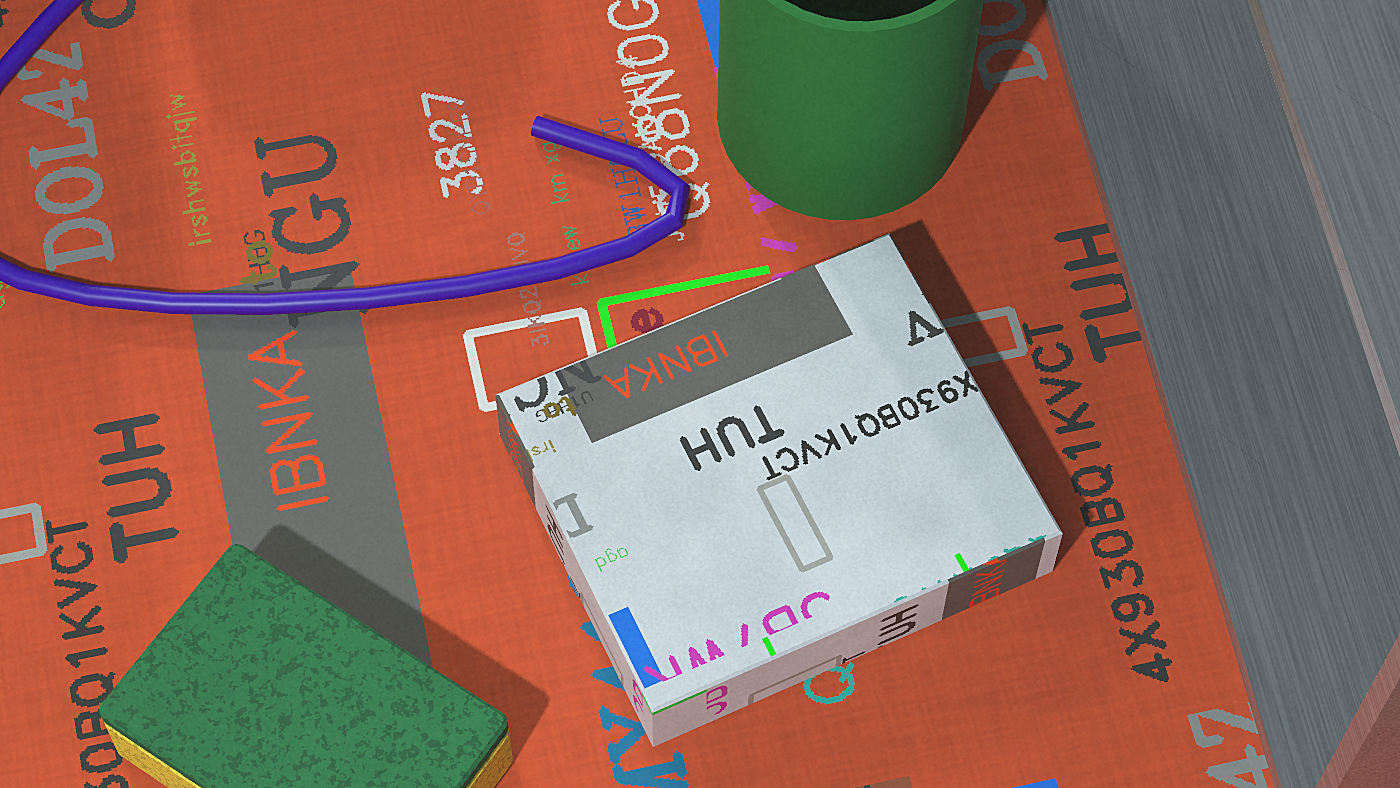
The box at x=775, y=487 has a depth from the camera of 0.782m.
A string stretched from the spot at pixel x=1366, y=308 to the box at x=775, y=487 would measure 0.191m.
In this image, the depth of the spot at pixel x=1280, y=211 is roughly 0.842m.
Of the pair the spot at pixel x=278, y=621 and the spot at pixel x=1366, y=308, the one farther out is the spot at pixel x=278, y=621.
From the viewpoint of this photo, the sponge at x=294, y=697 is 0.751m away.
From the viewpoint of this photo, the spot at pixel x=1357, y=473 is 0.806m away.
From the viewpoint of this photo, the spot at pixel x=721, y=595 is 0.768m away.
